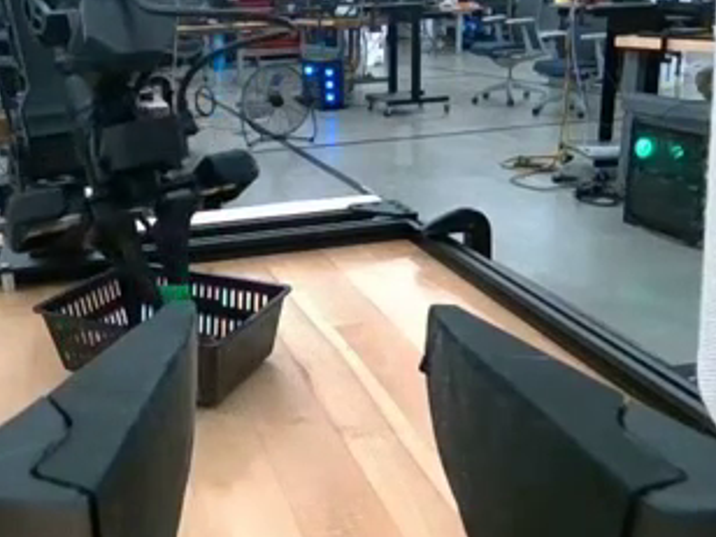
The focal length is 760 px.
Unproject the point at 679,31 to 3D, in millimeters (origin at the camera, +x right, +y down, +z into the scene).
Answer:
(1456, -1092, 3610)

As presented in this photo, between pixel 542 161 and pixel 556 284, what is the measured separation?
1572mm

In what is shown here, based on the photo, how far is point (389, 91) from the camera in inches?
210.84

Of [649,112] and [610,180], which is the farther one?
[610,180]

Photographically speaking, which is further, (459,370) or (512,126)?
(512,126)

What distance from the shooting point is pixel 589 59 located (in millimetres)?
4683

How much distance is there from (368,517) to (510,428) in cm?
33.7

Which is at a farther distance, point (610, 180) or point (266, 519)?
point (610, 180)

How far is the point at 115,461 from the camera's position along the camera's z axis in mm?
62

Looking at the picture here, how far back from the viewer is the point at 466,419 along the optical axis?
0.096 metres

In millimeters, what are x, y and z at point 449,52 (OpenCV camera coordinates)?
(679, -1641, 5766)

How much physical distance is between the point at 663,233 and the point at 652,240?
0.118m

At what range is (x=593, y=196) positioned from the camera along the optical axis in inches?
162.19

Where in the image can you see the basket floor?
(135, 310)

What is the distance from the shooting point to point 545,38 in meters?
4.765

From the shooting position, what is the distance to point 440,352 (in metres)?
0.104

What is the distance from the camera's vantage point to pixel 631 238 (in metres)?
3.544

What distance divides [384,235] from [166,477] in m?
0.750
